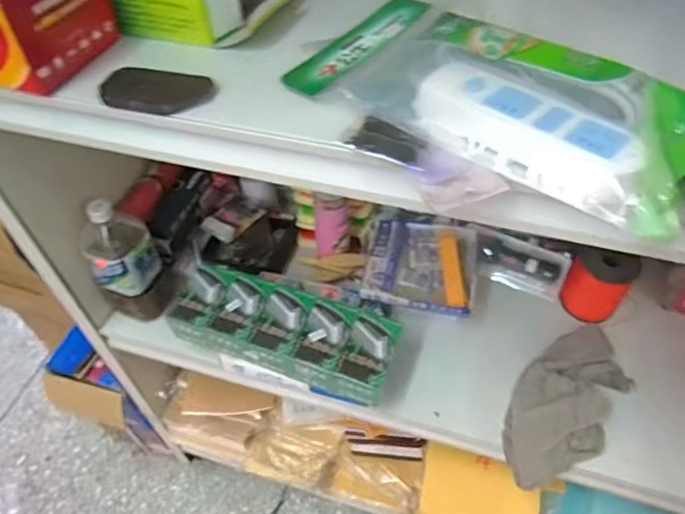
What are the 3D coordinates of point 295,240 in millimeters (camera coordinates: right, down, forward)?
(-84, -29, 973)

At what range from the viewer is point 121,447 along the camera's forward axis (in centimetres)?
136.5

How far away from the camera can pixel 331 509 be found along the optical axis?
125.9 centimetres

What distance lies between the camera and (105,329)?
0.884 metres

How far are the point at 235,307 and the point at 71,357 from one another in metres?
0.503

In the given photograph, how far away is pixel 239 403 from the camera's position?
1.049 metres

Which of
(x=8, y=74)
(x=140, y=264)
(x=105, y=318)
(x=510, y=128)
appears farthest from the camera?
(x=105, y=318)

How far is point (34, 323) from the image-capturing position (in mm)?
1319

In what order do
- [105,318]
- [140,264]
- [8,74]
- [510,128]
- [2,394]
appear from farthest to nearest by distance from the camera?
[2,394] > [105,318] > [140,264] > [8,74] > [510,128]

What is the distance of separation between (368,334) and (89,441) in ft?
3.363

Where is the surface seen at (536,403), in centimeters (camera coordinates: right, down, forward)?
(25.4, 19.2, 71.0)

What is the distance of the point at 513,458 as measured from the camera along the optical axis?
711 millimetres

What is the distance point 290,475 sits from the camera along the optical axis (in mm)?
1094

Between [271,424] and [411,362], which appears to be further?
[271,424]

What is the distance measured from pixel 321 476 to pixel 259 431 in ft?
0.504

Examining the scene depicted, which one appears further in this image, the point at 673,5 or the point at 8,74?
the point at 673,5

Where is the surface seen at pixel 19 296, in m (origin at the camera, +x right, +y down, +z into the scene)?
(-0.728, 0.089, 1.221)

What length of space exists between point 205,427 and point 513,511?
1.984ft

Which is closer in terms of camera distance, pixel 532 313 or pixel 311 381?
pixel 311 381

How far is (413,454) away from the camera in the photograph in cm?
95.8

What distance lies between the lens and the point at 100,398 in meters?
1.347

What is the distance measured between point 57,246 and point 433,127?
0.572 m

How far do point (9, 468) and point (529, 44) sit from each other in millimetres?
1521
